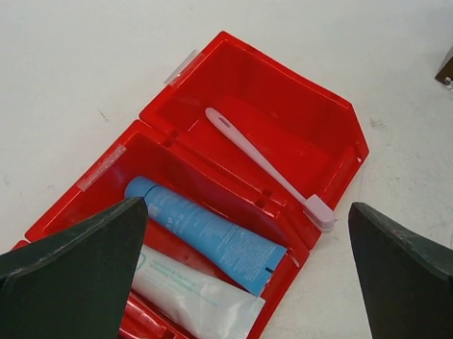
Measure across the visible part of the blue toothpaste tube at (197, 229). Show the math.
Real span ≈ 14.4 cm
Endpoints: (127, 187), (271, 273)
Span in pixels = √((271 - 127)² + (273 - 187)²) = 168 px
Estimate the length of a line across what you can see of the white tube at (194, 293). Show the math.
Real span ≈ 4.0 cm
Endpoints: (180, 324), (204, 274)
Span in pixels = √((204 - 180)² + (324 - 274)²) = 55 px
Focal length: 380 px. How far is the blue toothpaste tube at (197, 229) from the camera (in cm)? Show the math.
Distance = focal length · real span / span in pixels = 380 · 14.4 / 168 = 32.6 cm
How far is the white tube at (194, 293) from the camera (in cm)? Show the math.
Distance = focal length · real span / span in pixels = 380 · 4.0 / 55 = 27.6 cm
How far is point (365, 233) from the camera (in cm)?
12.6
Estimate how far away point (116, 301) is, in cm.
12.2
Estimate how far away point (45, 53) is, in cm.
41.7
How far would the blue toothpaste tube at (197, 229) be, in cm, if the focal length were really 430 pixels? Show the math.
Distance = focal length · real span / span in pixels = 430 · 14.4 / 168 = 36.9 cm
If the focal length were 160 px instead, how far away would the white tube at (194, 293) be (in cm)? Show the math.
Distance = focal length · real span / span in pixels = 160 · 4.0 / 55 = 11.6 cm
